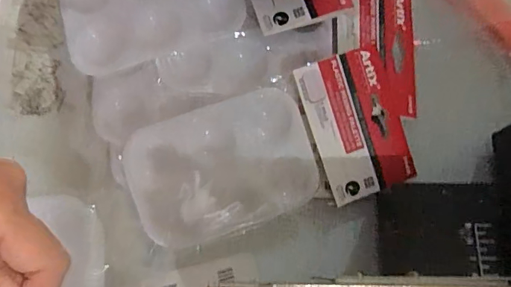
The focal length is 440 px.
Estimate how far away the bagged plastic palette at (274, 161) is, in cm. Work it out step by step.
Edge pixels: (135, 203), (397, 109)
Physical size ~ 19.3 cm
Apparent size = sqrt((397 - 135)**2 + (203 - 109)**2) = 278 px
Distance = focal length * physical size / apparent size = 440 * 19.3 / 278 = 30.5 cm
